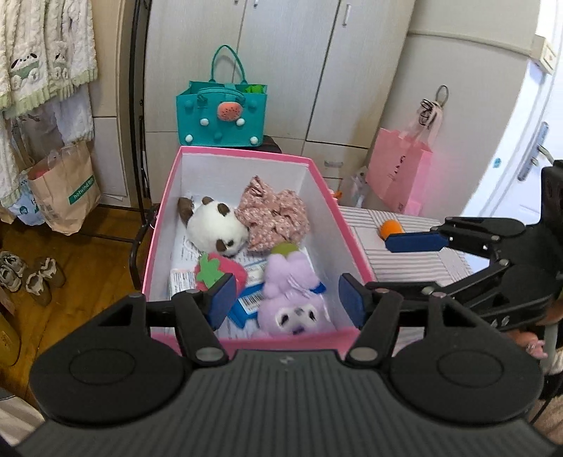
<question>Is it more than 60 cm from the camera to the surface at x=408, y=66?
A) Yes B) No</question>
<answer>A) Yes</answer>
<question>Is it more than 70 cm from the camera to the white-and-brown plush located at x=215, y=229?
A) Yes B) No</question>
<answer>B) No</answer>
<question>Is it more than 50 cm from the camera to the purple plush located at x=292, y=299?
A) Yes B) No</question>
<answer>B) No</answer>
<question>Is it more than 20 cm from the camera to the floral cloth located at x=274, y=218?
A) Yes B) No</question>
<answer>A) Yes</answer>
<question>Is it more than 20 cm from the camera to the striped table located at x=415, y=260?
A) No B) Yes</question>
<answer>B) Yes</answer>
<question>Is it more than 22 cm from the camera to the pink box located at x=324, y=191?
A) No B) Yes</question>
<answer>B) Yes</answer>
